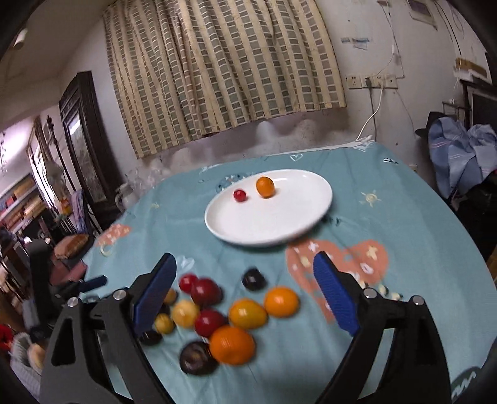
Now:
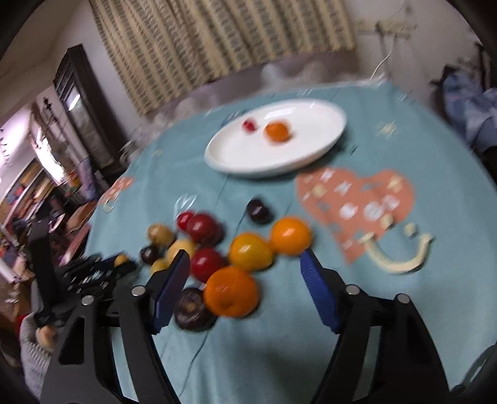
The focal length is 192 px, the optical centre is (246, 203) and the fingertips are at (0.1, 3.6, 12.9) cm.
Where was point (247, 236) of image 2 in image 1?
[244, 301]
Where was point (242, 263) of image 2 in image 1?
[240, 324]
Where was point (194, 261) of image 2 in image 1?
[198, 320]
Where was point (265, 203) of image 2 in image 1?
[259, 273]
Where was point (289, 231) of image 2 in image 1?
[280, 298]
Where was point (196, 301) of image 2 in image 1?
[200, 352]
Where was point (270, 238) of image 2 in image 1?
[263, 303]
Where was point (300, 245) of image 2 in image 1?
[289, 309]
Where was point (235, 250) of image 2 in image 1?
[233, 312]
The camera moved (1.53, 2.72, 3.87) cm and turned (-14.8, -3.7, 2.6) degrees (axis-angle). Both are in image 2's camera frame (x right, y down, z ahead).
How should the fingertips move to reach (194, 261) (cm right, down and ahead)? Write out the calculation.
Same point in image 1: (198, 320)
Lens distortion: too large to triangulate
Depth: about 17.8 cm
Right of the camera: about -5.1 cm
Down from the camera: about 5.8 cm
From the fingertips = (right, down, depth) - fingertips = (-5.1, 5.8, 17.8) - (0.1, 3.6, 12.9) = (-5.2, 2.2, 4.9) cm
If I closed now, would that point be between the fingertips? no
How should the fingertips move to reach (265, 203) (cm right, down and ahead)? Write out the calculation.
Same point in image 1: (259, 273)
Lens distortion: too large to triangulate
Depth: about 21.9 cm
Right of the camera = (x - centre x) * depth / focal length = (265 - 246) * 21.9 / 192 = 2.2 cm
Down from the camera = (y - centre y) * depth / focal length = (203 - 203) * 21.9 / 192 = 0.0 cm
From the fingertips = (right, down, depth) - fingertips = (2.2, 0.0, 21.9) - (0.1, 3.6, 12.9) = (2.1, -3.6, 9.0) cm
If I closed now, would that point be between the fingertips? no
